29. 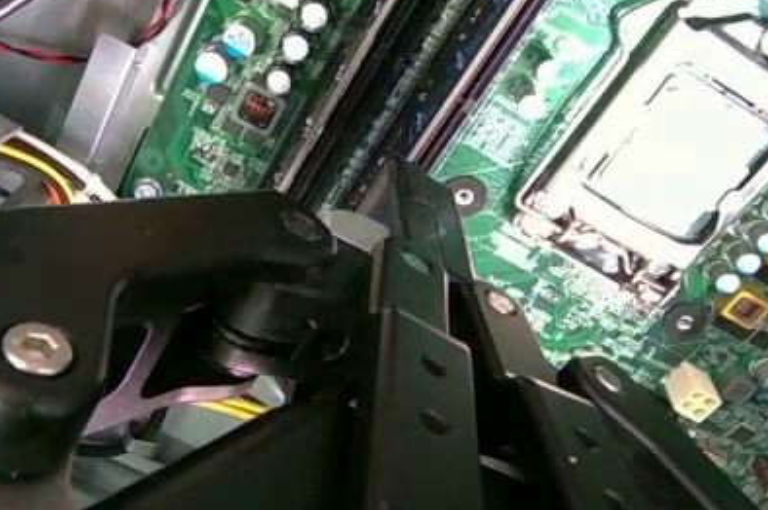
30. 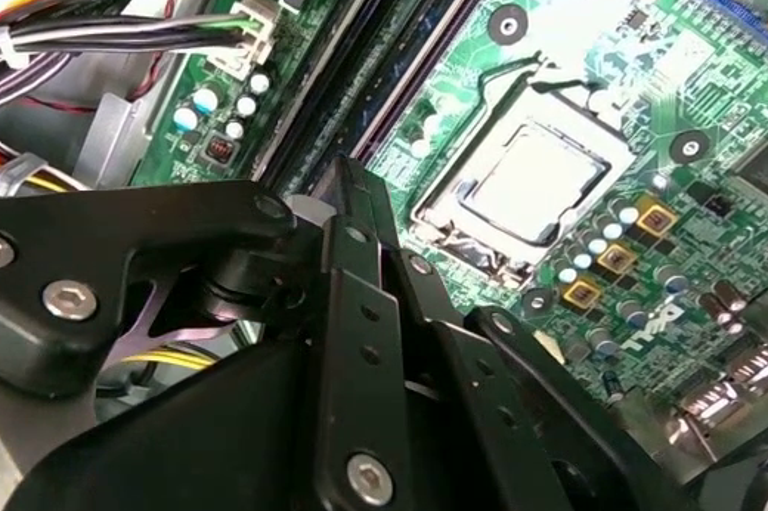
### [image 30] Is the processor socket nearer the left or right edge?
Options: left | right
right

